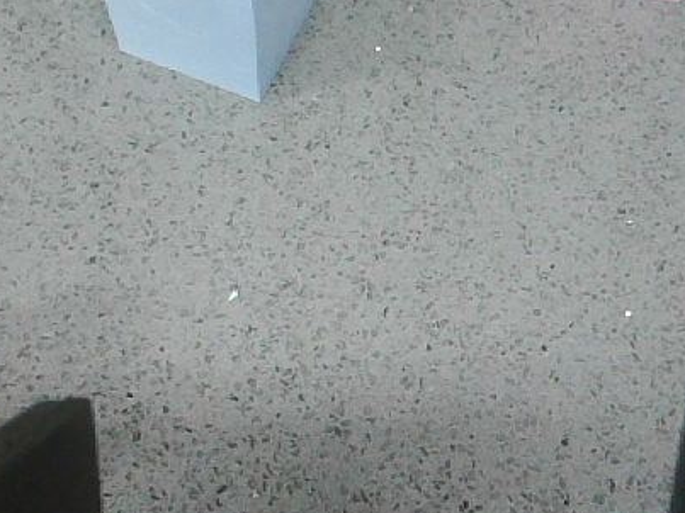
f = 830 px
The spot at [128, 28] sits 32 centimetres from the camera.
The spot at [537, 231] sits 31 centimetres from the camera.
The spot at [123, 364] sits 28 centimetres from the camera.
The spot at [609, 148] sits 33 centimetres from the camera.
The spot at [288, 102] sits 33 centimetres from the camera.
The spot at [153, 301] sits 29 centimetres from the camera.
